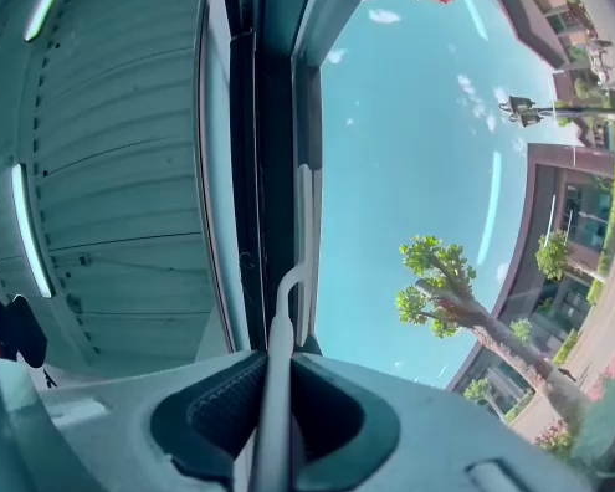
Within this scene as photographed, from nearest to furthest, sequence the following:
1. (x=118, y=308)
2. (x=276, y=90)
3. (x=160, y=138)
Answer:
(x=276, y=90)
(x=160, y=138)
(x=118, y=308)

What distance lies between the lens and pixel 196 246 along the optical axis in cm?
122.9

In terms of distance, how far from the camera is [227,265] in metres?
0.298

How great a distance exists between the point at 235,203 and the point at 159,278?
4.711ft

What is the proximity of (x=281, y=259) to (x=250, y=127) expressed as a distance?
21.4 centimetres

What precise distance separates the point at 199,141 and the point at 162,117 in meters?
1.307

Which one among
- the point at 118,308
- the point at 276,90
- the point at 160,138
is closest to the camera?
the point at 276,90

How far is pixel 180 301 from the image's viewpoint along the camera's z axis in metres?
1.302

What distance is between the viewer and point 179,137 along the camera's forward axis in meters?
1.003

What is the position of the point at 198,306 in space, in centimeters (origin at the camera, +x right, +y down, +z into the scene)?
(-89.8, 49.7, 135.1)

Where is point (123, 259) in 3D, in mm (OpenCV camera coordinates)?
(-1455, 82, 1087)

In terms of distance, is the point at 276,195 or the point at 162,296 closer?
the point at 276,195

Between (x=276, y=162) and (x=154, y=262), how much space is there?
1.455 meters

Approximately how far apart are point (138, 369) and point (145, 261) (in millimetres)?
1425

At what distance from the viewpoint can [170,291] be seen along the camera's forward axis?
1260 mm

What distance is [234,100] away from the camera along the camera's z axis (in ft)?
0.809

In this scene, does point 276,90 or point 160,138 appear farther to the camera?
point 160,138

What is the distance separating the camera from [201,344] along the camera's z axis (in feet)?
2.029

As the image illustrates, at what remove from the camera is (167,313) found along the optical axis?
4.258ft

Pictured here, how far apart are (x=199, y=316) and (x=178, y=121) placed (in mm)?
1520

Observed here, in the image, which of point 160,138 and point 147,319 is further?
point 147,319

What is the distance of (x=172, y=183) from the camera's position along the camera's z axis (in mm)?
1071

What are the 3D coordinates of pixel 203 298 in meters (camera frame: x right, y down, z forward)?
(-0.840, 0.426, 1.346)
